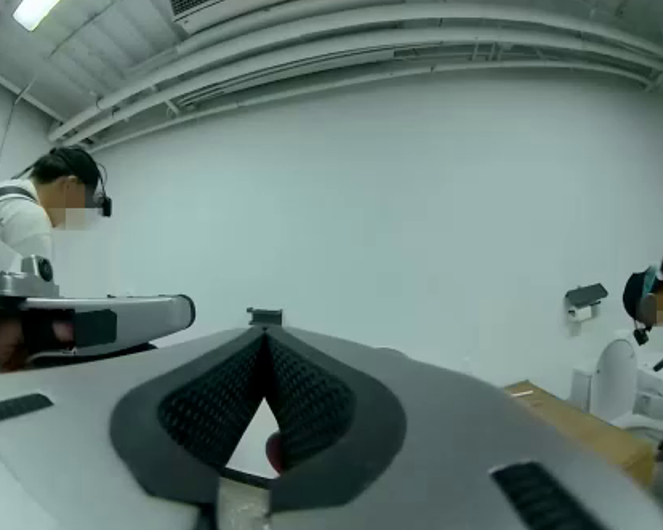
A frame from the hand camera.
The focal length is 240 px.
Which is at less depth: pixel <228, 305> or pixel <117, 159>?
=> pixel <228, 305>
Distance of pixel <194, 236> from the lens in meters? A rough figure will do. Leave out the unit.
=> 1.4
Find the depth of pixel <441, 221>. Report lengths in meters. A rough figure will do. Leave out the unit.
=> 1.3
Find the distance between pixel <228, 305> and pixel <223, 128>. Report lengths in meters. A rough figure will do. Leave out the unit.
=> 1.2
please estimate depth for pixel <345, 133>
Report lengths in meters. A rough figure will do. Leave out the unit.
=> 1.4
Please report the distance between the lens and pixel <223, 128>. Report lengths in meters. A rough figure will do. Leave out the unit.
=> 1.4
Let me know whether pixel <370, 149> is farther from the camera than 2 meters. (Y/N)
=> N
Could you tell me how far apart pixel <345, 133> and pixel <441, 221> really are in meters? A rough figure will do. Leave out the unit.
=> 0.8
